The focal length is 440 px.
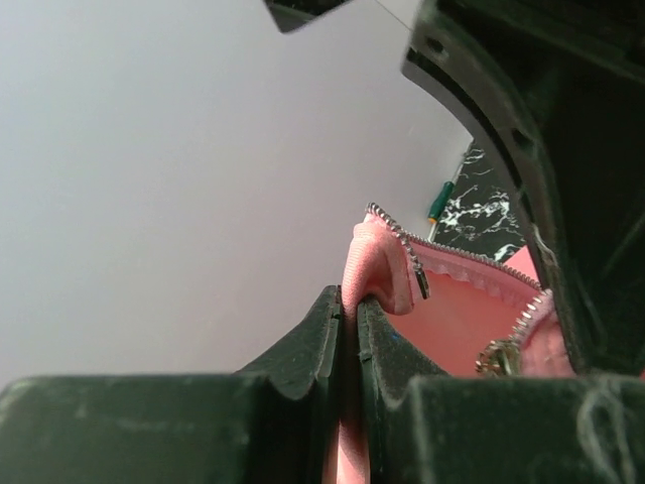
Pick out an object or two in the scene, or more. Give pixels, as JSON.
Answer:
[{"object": "metal teeth", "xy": [404, 241]}]

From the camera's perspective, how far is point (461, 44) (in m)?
0.098

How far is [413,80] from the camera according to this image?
0.139m

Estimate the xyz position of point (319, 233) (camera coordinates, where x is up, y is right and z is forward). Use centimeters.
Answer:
(1.4, -0.2, 72.8)

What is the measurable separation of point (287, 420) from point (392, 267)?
93mm

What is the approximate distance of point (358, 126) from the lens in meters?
0.758

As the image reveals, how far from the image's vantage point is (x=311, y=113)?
728mm

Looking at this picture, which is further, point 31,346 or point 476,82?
point 31,346

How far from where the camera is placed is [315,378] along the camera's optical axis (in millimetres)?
73

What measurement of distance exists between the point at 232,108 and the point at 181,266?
25.0 cm

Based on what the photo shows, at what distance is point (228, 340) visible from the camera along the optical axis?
0.668m

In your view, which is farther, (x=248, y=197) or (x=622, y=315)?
(x=248, y=197)

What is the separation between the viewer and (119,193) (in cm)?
62.0

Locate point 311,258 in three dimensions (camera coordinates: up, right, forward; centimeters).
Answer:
(-2.7, -1.5, 72.1)

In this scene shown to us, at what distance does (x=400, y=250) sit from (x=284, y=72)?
0.644 metres

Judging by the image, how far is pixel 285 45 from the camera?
71.0 centimetres

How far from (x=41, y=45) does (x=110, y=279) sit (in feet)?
1.022

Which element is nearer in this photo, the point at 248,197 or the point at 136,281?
the point at 136,281
